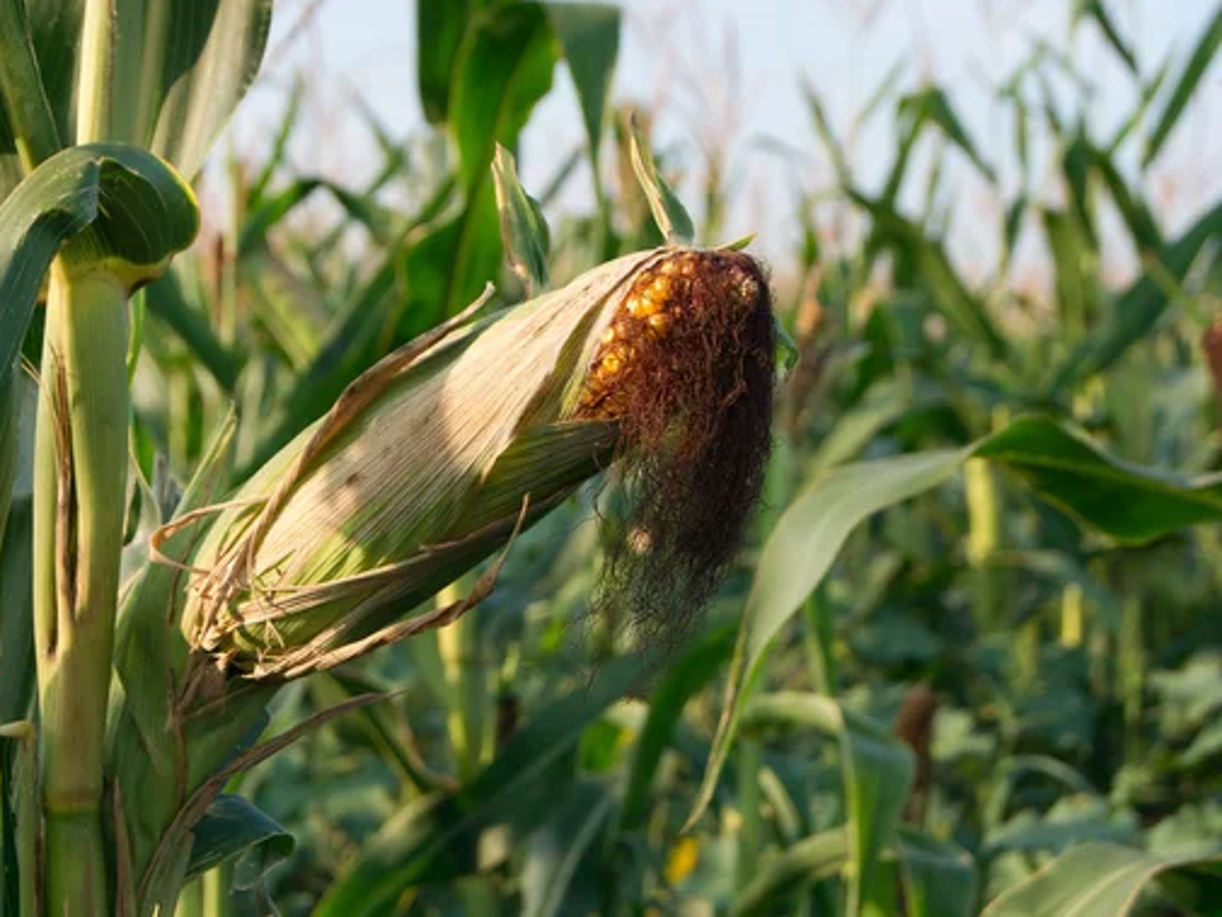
Looking at this picture, how long is the dark brown corn silk seen at (681,434)? Answer in a sentence.
Measured end to end, the dark brown corn silk seen at (681,434) is approximately 120 mm.
How wide does the hand have to open to take the dark brown corn silk seen at (681,434)? Answer in a sentence.
The dark brown corn silk seen at (681,434) measures 58 mm across.
What size is the corn cob seen at (506,463) along its longest edge? Answer in a sentence.
Measured end to end, the corn cob seen at (506,463) is approximately 194 mm.
How far does the dark brown corn silk seen at (681,434) lie from the point of view of this shot? Answer in a sentence.
From the viewpoint of this photo, the dark brown corn silk seen at (681,434) is 707 mm away.
Checking: how far is the corn cob seen at (506,463) from my camera right now? Answer in a sentence.
Seen from the camera, the corn cob seen at (506,463) lies at a depth of 701 mm.
